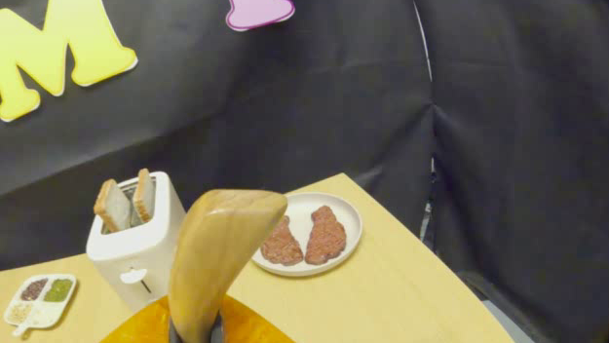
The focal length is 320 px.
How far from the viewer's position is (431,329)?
335 mm

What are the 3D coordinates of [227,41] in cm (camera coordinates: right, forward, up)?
(-14.9, 62.8, 32.7)

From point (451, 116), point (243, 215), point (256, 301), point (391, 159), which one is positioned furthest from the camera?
point (391, 159)

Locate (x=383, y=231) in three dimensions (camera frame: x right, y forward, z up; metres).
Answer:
(0.140, 0.518, -0.110)

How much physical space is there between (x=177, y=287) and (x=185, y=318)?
0.016m

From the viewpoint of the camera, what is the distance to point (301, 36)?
693mm

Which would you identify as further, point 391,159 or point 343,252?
point 391,159

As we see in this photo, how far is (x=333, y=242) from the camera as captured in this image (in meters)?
0.495

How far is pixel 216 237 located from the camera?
0.089 metres

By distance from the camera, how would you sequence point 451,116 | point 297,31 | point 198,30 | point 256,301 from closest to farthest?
1. point 256,301
2. point 198,30
3. point 297,31
4. point 451,116

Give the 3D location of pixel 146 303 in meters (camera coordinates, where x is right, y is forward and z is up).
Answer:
(-0.209, 0.370, -0.218)

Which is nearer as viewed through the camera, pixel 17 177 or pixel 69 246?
pixel 17 177

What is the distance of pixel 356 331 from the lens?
1.167 ft

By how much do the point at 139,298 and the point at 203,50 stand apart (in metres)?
0.568

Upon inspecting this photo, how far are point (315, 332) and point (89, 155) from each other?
2.016ft

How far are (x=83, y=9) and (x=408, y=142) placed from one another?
0.947 m

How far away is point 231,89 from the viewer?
0.676 m

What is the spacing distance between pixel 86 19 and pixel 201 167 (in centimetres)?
48.6

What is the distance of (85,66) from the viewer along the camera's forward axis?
0.523 meters

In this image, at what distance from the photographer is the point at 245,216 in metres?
0.090

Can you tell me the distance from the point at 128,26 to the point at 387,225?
2.248 feet

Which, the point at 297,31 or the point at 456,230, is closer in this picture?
the point at 297,31

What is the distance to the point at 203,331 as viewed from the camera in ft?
0.325
